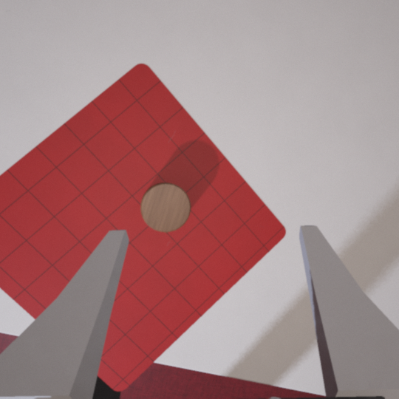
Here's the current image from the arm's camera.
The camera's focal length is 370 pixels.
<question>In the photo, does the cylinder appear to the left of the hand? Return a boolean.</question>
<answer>True</answer>
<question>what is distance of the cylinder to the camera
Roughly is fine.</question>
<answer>40 centimetres.</answer>
